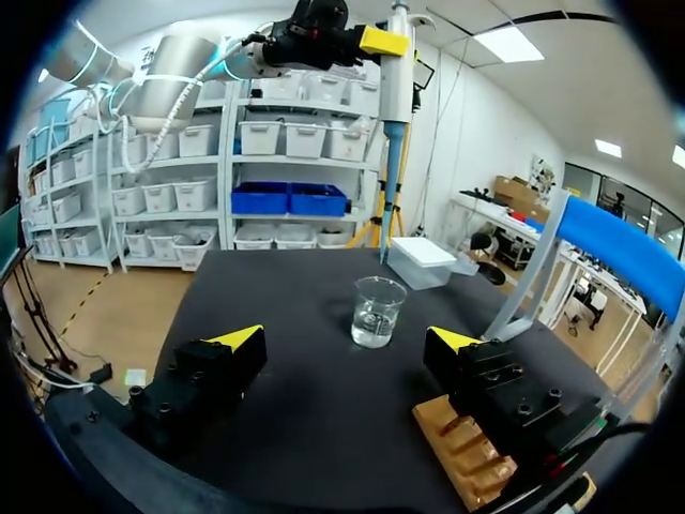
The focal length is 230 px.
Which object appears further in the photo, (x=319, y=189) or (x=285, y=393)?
(x=319, y=189)

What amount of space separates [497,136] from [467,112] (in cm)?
69.9

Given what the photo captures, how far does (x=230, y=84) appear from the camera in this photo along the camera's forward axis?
3.578 ft

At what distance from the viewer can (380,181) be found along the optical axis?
5.332ft

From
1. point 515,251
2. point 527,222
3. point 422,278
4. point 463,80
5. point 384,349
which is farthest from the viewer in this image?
point 515,251

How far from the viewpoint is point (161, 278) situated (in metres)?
1.42

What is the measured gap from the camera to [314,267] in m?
0.48

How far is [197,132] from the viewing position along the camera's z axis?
3.923ft

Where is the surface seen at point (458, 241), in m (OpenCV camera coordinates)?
(1.514, -0.112, 2.808)

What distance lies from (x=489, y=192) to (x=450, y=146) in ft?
3.41

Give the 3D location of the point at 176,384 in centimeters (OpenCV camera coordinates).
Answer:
(-7.4, 5.8, 6.3)

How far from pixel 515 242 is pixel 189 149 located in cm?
375.5

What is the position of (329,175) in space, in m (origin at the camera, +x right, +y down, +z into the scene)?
(-0.175, -0.726, 2.116)

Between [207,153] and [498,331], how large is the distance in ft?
6.01

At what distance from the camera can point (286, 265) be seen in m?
0.48

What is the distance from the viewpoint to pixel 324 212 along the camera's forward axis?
162.8cm

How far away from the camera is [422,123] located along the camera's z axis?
6.900 feet

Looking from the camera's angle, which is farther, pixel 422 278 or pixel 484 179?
pixel 484 179

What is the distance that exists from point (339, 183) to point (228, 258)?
185.3cm

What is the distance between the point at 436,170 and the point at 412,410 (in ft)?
8.68

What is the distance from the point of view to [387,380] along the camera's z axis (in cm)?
24.1

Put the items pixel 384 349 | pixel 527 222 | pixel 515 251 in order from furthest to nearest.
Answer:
pixel 515 251 > pixel 527 222 > pixel 384 349

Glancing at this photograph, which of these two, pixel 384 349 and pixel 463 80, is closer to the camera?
pixel 384 349
